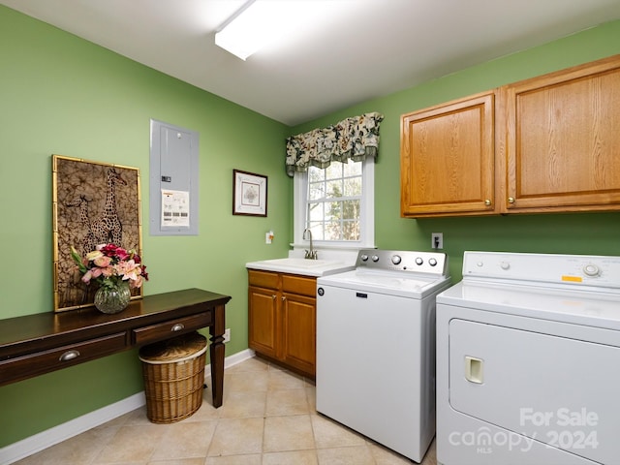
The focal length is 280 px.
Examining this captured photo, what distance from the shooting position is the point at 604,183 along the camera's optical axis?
53.8 inches

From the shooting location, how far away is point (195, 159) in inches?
91.2

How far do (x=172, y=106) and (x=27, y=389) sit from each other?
2.04 meters

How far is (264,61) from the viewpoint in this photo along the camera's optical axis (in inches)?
77.6

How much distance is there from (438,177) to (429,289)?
764mm

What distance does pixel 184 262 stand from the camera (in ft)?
7.41

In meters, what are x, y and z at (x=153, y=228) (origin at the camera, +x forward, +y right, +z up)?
(2.07, -1.16, 0.03)

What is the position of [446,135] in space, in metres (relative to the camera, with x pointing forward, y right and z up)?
(1.82, 0.89, 0.64)

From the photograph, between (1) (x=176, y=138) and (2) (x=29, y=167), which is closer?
(2) (x=29, y=167)

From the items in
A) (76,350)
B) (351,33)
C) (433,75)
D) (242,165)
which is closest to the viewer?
(76,350)

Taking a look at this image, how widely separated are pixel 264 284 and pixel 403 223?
1.35m

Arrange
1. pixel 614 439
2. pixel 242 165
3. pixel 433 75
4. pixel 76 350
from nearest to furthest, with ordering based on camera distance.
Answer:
pixel 614 439
pixel 76 350
pixel 433 75
pixel 242 165

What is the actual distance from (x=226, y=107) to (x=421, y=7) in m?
1.74

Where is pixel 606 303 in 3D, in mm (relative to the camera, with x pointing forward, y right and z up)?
(1276, 1361, -326)

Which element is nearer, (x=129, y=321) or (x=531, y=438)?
(x=531, y=438)

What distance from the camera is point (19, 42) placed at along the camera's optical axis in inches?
60.7

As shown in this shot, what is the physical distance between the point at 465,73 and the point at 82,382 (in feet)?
11.0

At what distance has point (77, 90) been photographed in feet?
5.72

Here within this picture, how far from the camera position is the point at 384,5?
147cm

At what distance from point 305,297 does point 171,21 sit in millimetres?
2010

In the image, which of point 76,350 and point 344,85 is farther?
point 344,85

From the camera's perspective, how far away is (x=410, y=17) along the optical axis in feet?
5.13

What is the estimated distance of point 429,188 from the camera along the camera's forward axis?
1.90m
